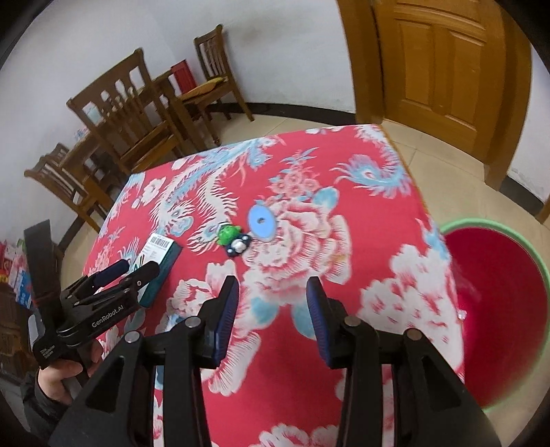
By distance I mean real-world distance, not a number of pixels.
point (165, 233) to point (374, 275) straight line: 264 millimetres
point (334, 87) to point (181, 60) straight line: 1677 millimetres
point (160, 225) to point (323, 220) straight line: 233 millimetres
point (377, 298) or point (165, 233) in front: point (377, 298)
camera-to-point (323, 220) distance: 213 millimetres
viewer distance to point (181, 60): 1528 millimetres
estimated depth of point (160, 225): 287 millimetres
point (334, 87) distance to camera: 1049 millimetres
